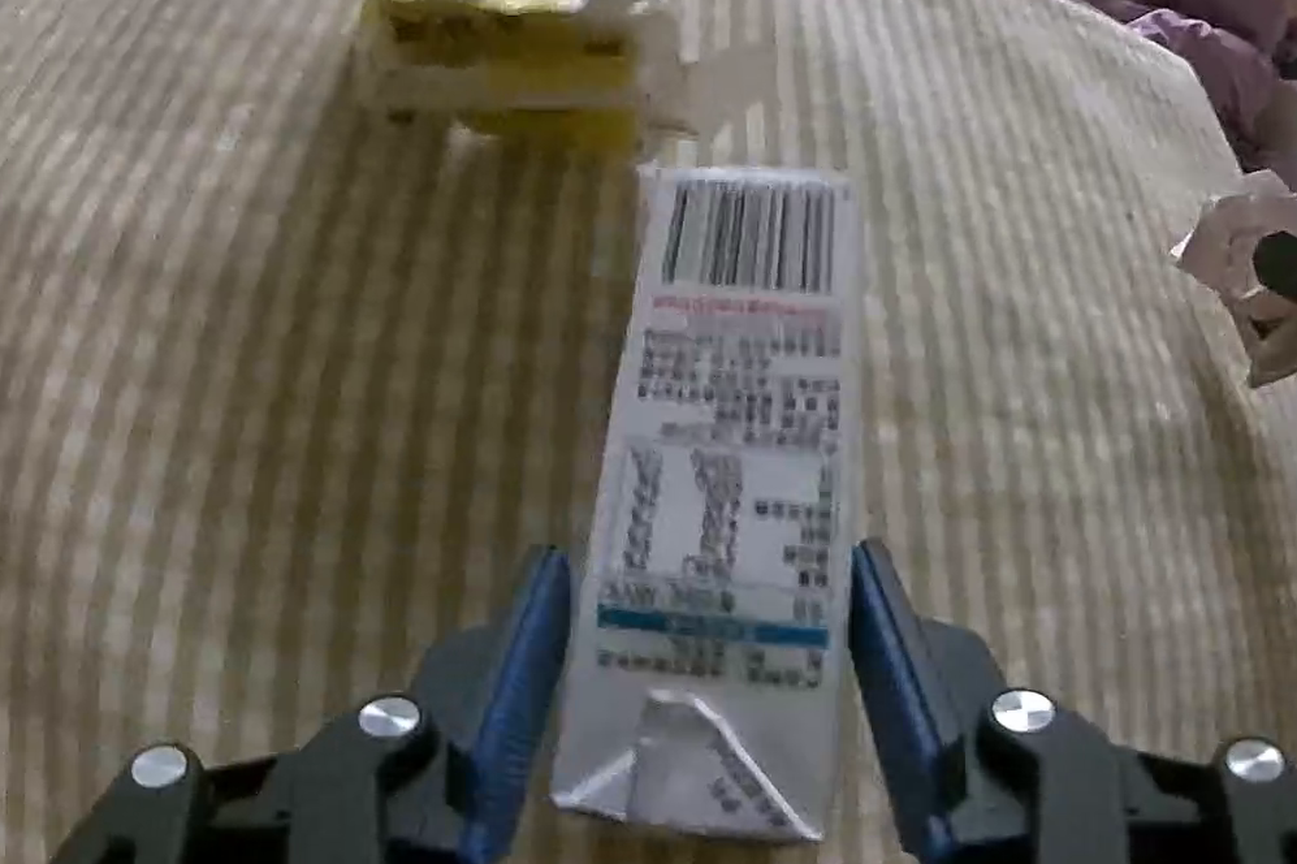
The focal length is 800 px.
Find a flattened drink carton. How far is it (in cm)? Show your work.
Position in the image: (717, 483)
Opposite edges: (599, 488), (861, 513)
Size in pixels = √((861 − 599)² + (513 − 488)²) = 263 px
Actual size ≈ 3.9 cm
Distance from the camera = focal length × actual size ÷ size in pixels = 800 × 3.9 ÷ 263 = 11.9 cm
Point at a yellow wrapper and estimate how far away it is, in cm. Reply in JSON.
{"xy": [509, 27], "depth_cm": 16.5}
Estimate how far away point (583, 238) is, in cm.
18.9
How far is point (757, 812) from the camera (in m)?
0.090
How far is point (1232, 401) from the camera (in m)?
0.237
